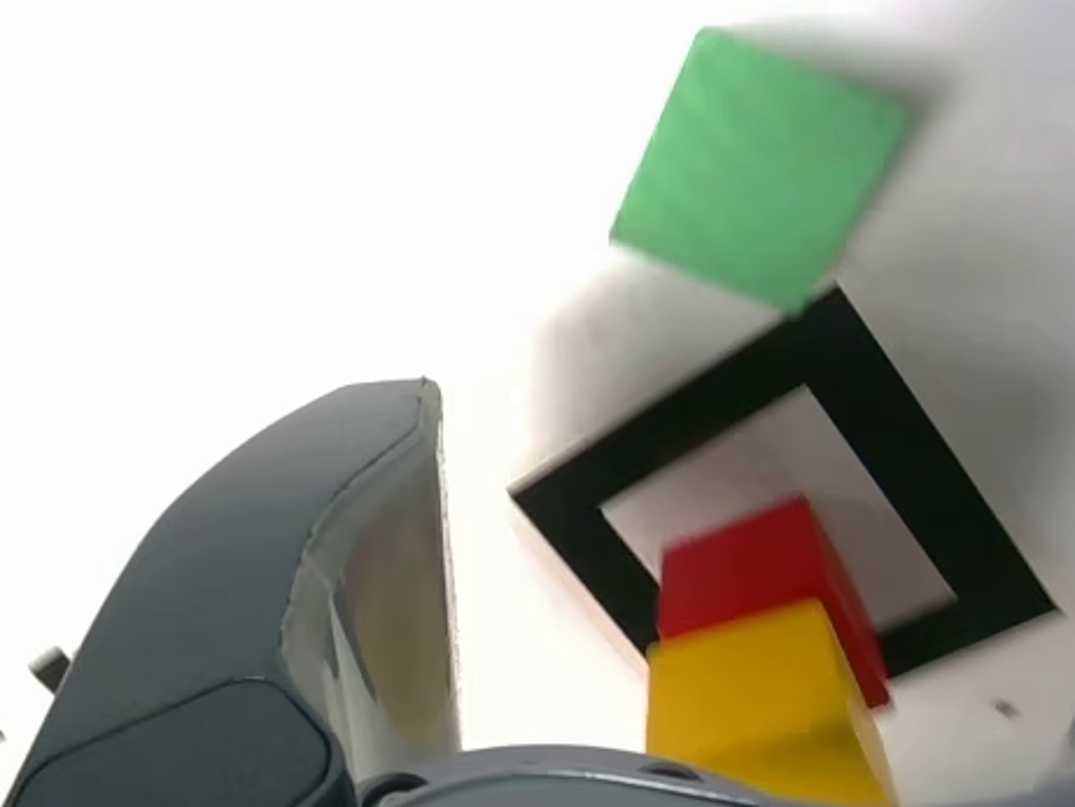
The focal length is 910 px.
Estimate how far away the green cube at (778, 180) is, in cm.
16.9
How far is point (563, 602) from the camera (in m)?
0.26
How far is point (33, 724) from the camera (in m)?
0.34
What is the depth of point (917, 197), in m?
0.19
